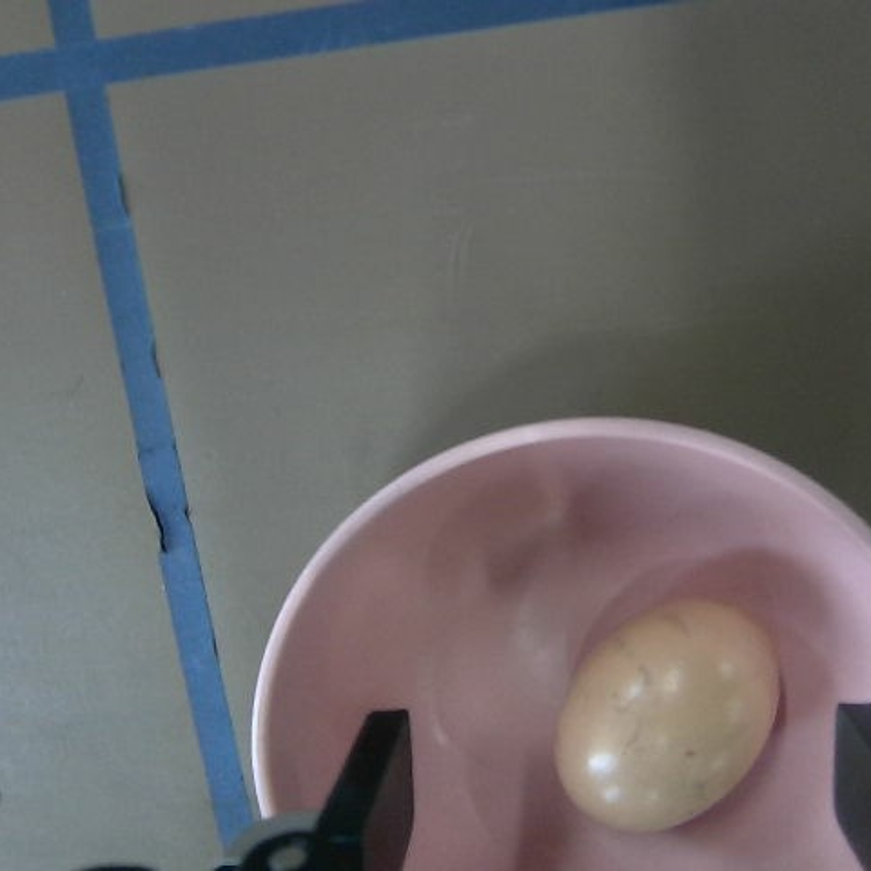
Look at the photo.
**Quick check: width of the small tan-brown oval egg?**
4.2 cm

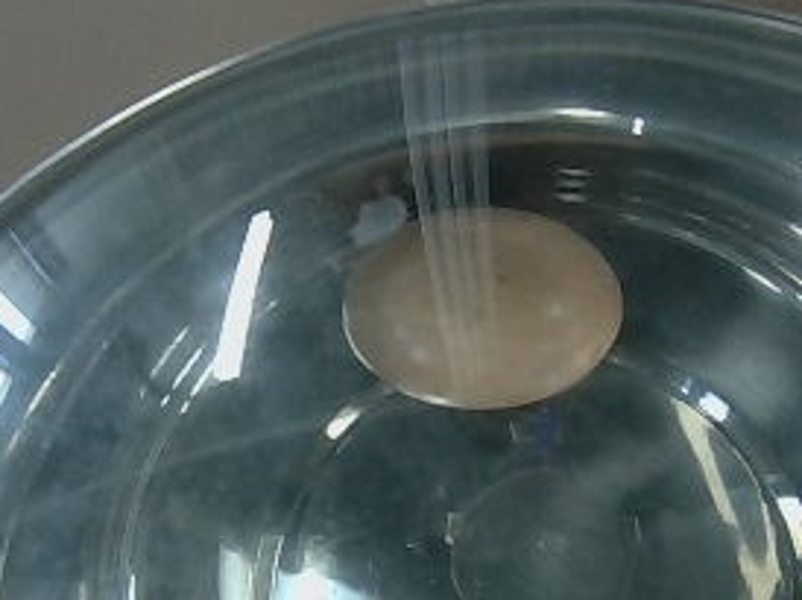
**Quick check: width of the tan egg at (481, 308)?**
5.7 cm

